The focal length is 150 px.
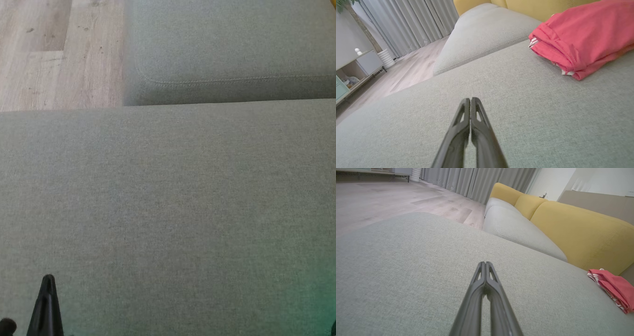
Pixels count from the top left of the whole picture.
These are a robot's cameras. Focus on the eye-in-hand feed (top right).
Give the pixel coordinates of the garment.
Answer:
(594,34)

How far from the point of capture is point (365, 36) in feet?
9.562

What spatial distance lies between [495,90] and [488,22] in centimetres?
74.4

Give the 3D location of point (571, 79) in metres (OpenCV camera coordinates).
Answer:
(0.127, -0.006, 0.237)

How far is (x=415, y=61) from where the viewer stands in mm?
2598

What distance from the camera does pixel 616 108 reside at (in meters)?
0.180

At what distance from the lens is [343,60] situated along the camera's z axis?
228.3 centimetres

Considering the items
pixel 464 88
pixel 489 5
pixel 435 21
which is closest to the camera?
pixel 464 88

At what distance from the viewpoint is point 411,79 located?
5.973ft

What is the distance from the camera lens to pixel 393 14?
3.289 meters

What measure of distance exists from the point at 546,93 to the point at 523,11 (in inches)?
35.92

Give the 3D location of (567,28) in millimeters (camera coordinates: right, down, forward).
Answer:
(141, -95, 277)

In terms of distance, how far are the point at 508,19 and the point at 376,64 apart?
2.748 meters

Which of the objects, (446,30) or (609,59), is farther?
(446,30)

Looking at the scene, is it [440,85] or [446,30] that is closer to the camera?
[440,85]

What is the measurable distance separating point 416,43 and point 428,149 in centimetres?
394.9

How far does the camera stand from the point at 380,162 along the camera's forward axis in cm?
22.9

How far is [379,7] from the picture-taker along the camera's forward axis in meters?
3.193
